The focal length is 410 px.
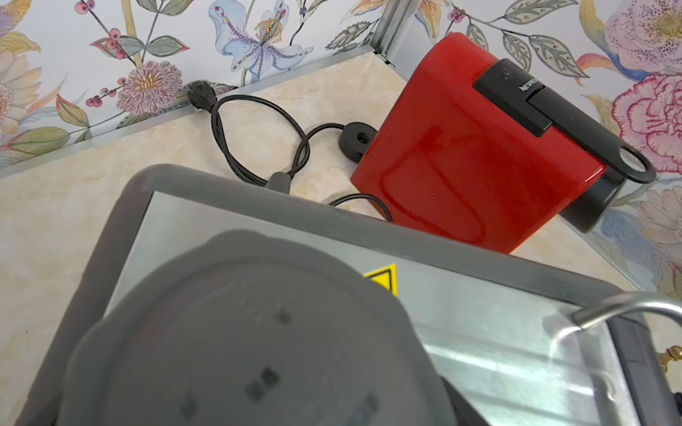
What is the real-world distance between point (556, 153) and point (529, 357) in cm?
29.1

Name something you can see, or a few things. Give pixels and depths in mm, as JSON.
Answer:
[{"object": "red coffee machine", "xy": [472, 166], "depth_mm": 441}]

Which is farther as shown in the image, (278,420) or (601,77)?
(601,77)

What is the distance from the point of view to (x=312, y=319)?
0.249 feet

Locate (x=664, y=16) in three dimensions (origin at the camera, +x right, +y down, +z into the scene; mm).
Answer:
(374, -222, 556)

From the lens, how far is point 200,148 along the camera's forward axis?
19.56 inches

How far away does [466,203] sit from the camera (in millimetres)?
465

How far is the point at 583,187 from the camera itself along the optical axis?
0.40 metres

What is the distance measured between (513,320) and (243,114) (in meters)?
0.47

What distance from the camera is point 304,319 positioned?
75 millimetres

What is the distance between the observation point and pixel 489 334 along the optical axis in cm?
15.0

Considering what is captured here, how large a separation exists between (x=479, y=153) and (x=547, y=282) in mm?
278

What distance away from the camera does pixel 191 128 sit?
0.51 meters

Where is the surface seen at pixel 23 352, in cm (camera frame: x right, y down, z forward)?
(-27.0, 11.3, 31.8)

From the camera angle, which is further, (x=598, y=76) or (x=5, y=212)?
(x=598, y=76)

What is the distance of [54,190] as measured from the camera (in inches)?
15.65

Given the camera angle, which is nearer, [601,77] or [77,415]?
[77,415]

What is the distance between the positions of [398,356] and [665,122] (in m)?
0.66
